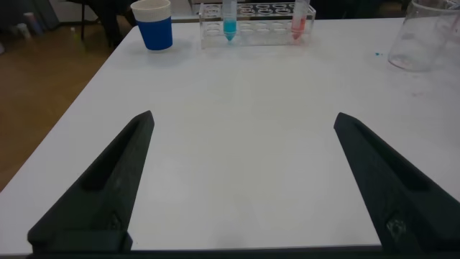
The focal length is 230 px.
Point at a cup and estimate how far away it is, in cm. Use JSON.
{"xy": [155, 29], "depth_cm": 45.8}
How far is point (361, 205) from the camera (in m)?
0.24
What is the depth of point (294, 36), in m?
0.50
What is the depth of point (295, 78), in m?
0.41
